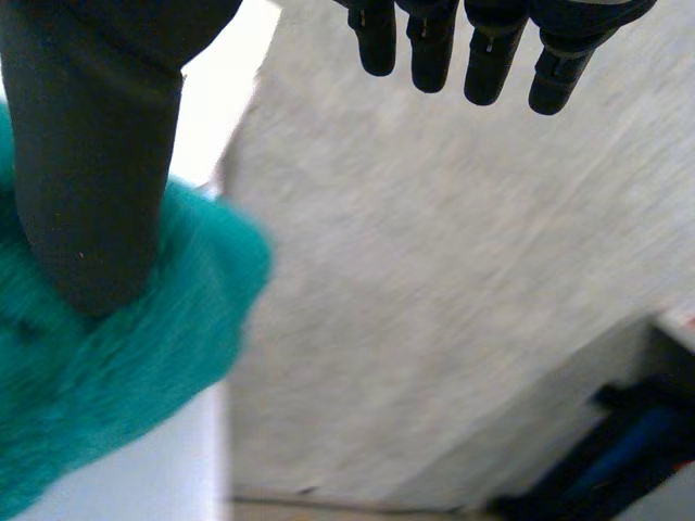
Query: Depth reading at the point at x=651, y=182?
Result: 29.4 inches from the camera.
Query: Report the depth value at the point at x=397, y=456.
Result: 39.8 inches.
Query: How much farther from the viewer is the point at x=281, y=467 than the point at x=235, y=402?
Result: Roughly 5.4 inches farther from the camera.
